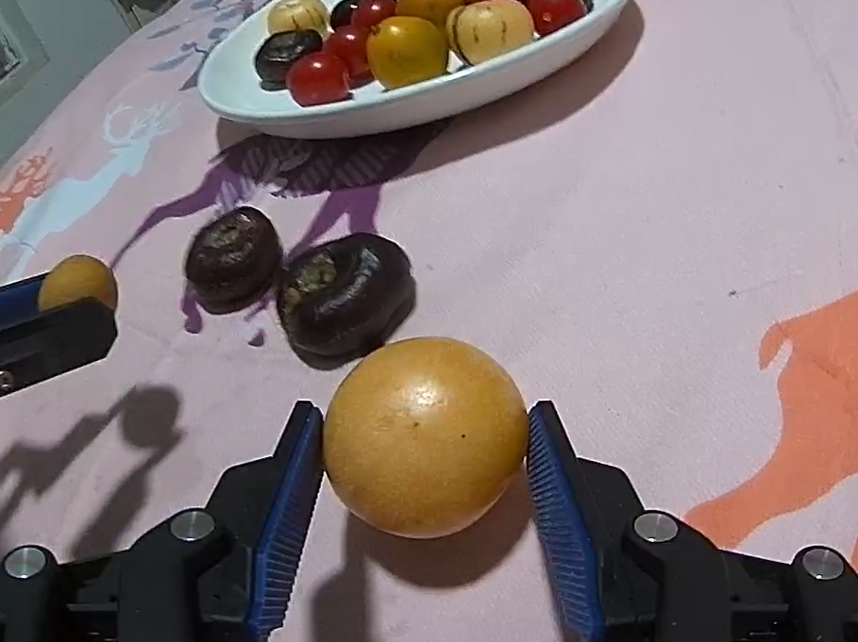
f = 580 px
- If a level laser beam moves downward across the image from its top, which of the tomato near (x=315, y=80) or the dark fruit near (x=231, y=263) does it cross first?
= the tomato
- Would pushing the dark fruit near (x=231, y=263) toward the big yellow-orange fruit near (x=425, y=429) send it rightward in this image?
= yes
- To help someone find the big yellow-orange fruit near (x=425, y=429), should I tell them to look left of the dark fruit near (x=231, y=263) in the image?
= no
